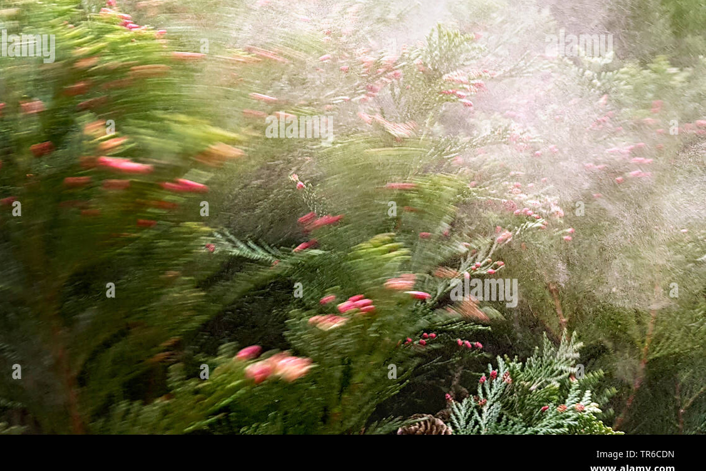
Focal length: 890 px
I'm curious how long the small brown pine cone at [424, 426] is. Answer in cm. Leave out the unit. 1.2
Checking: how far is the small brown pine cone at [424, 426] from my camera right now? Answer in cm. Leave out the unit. 21.1
